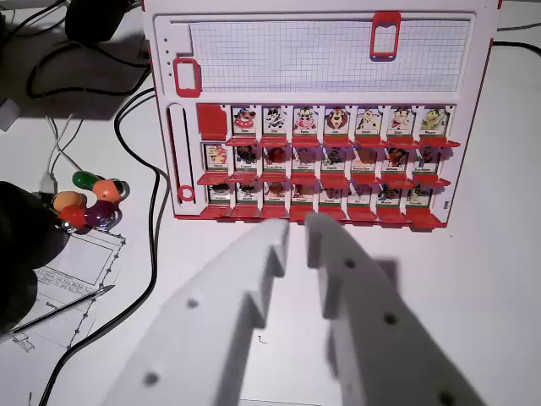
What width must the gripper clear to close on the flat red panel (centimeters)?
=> 2.9
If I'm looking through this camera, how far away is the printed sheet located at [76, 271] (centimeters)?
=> 32.8
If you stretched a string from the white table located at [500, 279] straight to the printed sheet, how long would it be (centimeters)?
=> 45.4
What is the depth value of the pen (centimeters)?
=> 31.2
